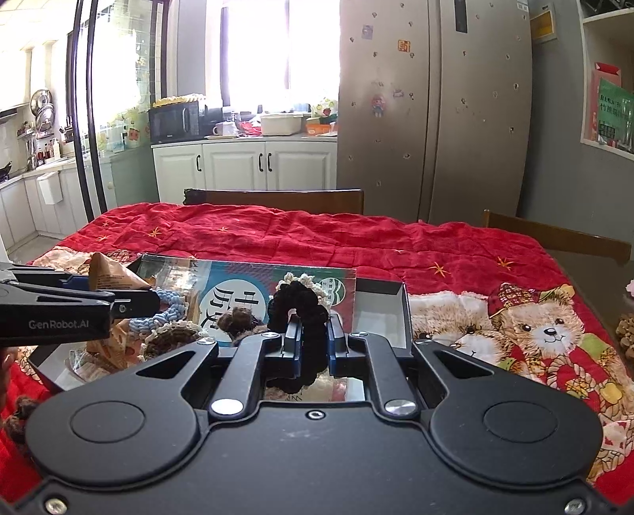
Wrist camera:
The range offset of point (124, 240) beyond point (180, 300) is 17 centimeters.
Measured from the camera, point (405, 148) is 119 centimeters away.
Seen from the camera, point (415, 114) lies at a depth of 111 centimeters.
The range from the camera to point (125, 361) is 21 centimeters.
In the comparison between point (332, 119) and point (362, 243), the closer to the camera is point (362, 243).
The Euclidean distance from point (180, 300) to point (124, 240) measures 28 centimeters.
